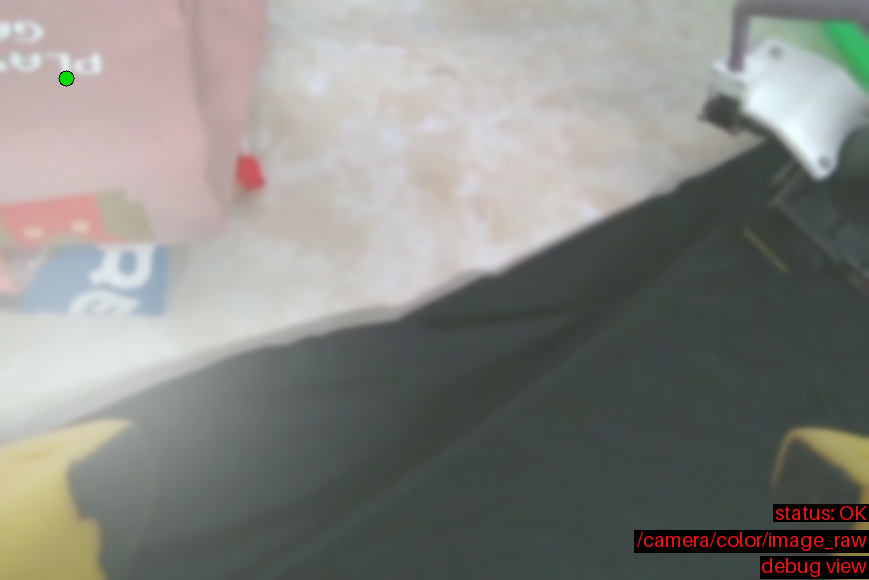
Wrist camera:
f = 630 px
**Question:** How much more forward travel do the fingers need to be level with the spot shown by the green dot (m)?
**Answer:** 0.247

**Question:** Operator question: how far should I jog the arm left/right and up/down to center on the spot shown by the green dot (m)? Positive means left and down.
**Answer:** 0.200, -0.001

